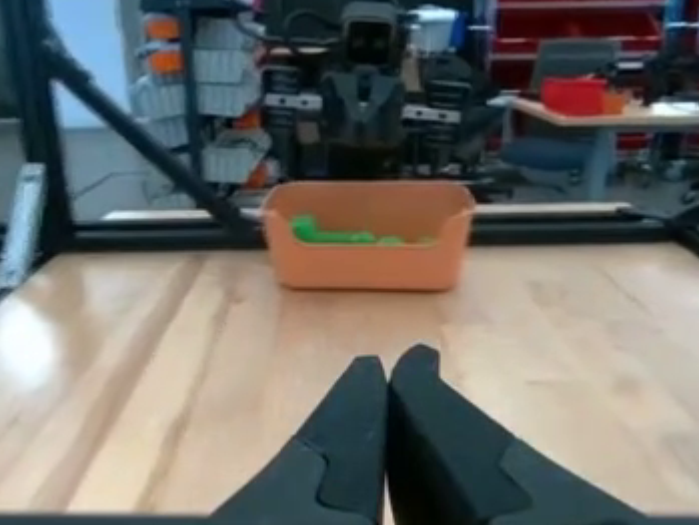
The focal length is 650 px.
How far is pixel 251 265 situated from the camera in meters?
0.705

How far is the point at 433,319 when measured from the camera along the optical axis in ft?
1.871

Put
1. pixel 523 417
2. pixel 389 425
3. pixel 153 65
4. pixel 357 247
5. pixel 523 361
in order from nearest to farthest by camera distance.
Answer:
1. pixel 389 425
2. pixel 523 417
3. pixel 523 361
4. pixel 357 247
5. pixel 153 65

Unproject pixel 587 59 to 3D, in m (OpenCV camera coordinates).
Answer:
(1.104, -0.946, 3.095)

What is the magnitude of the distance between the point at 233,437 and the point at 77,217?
51.3 centimetres

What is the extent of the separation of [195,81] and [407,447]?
10.112 ft

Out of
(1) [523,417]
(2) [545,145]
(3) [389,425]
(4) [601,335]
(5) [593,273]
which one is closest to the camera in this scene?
(3) [389,425]

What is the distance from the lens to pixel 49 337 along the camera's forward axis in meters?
0.538

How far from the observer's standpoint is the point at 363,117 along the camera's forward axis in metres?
0.527

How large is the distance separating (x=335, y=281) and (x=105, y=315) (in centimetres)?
21.4

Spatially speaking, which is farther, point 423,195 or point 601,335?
point 423,195

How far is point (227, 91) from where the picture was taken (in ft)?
9.845

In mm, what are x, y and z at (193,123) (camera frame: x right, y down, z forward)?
(-727, -644, 2997)

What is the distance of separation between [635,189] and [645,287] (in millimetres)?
3563

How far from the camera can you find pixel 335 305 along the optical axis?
0.600 m

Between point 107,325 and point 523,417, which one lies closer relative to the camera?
point 523,417

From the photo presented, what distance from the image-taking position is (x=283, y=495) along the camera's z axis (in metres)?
0.061

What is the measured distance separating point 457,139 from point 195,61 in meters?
2.628

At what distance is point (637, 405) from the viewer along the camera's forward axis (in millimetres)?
441

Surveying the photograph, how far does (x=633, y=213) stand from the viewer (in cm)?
81.3

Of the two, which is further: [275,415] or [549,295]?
[549,295]

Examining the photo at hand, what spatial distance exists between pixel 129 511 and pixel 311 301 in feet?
0.980

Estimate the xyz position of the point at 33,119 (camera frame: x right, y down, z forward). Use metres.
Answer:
(-0.345, -0.156, 0.693)
